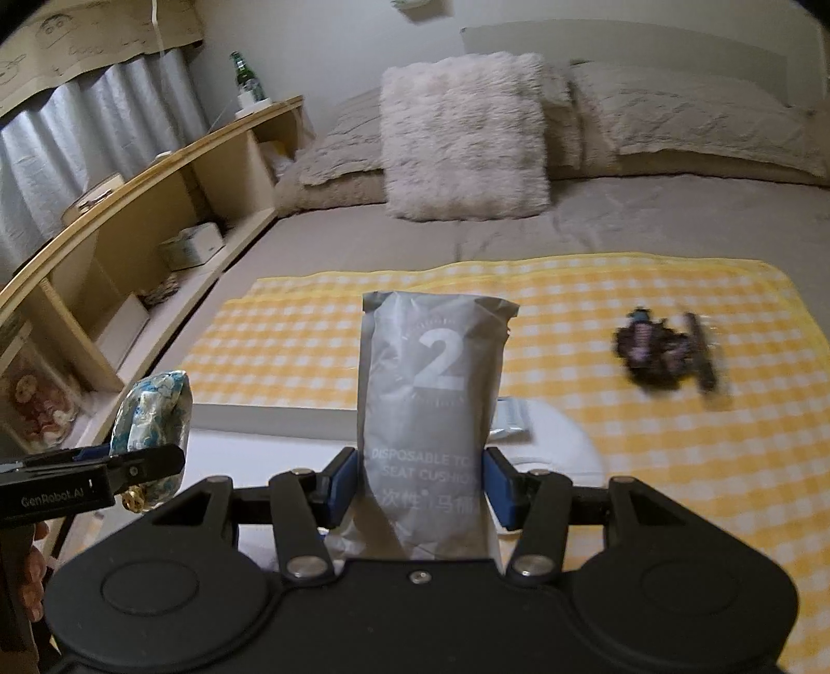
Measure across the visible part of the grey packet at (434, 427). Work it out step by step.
True size ~ 4.6 cm
Endpoints: (358, 418), (487, 434)
Size in pixels = sqrt((487 - 358)**2 + (434 - 418)**2) = 130 px
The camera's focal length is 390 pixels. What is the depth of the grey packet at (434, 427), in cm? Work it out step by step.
Depth = focal length * true size / size in pixels = 390 * 4.6 / 130 = 13.8 cm
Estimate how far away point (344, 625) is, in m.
0.043
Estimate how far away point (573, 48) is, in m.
0.800
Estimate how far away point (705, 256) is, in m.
0.486
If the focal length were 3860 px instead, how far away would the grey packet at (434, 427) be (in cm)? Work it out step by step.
Depth = focal length * true size / size in pixels = 3860 * 4.6 / 130 = 136.6 cm
